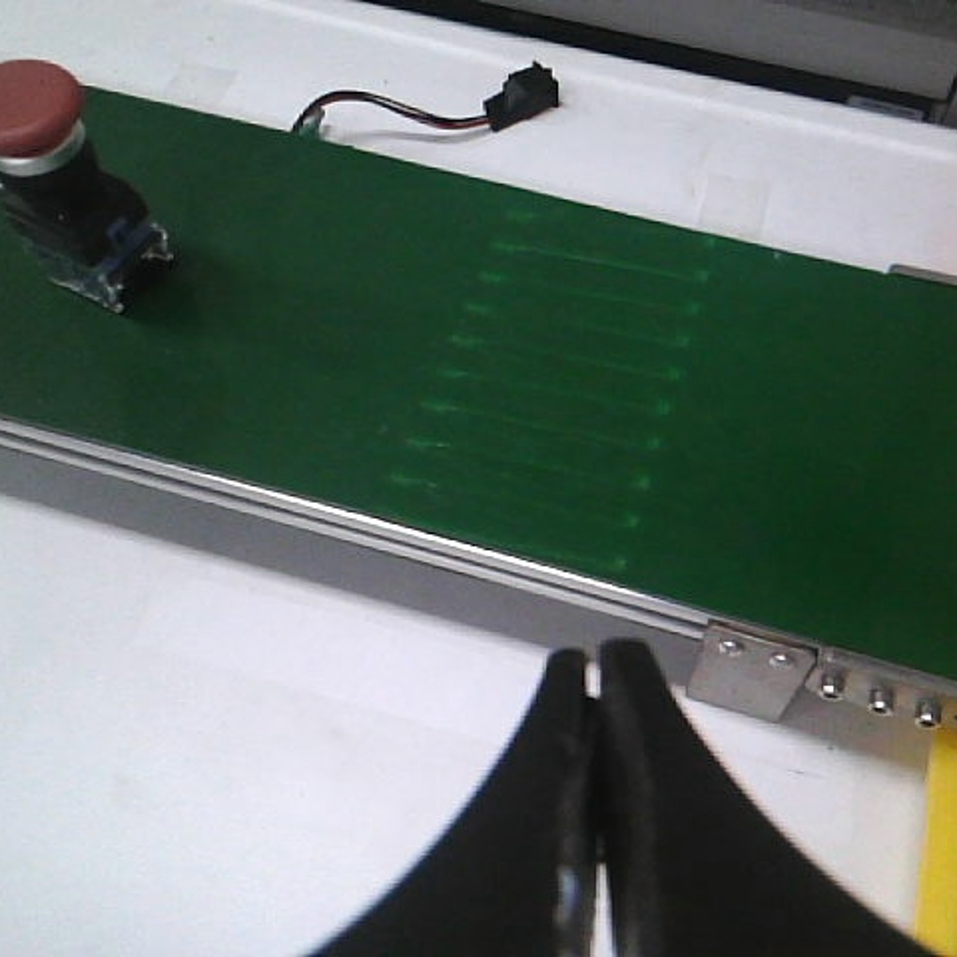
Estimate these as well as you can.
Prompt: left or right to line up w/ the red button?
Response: Left.

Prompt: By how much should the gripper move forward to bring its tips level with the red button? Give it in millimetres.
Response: 198 millimeters.

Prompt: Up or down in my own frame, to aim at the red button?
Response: Up.

